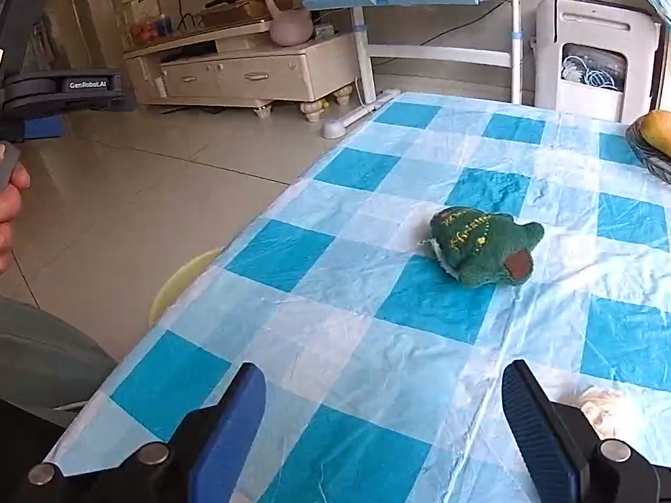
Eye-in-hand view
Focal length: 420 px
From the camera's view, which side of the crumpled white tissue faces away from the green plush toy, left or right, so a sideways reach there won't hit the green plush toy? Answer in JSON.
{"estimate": "right"}
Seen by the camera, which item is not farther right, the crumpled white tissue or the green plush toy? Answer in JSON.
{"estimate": "the green plush toy"}
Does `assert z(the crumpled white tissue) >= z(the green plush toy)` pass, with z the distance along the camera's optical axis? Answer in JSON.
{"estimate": "no"}
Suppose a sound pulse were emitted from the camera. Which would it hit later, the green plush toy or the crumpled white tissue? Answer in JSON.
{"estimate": "the green plush toy"}
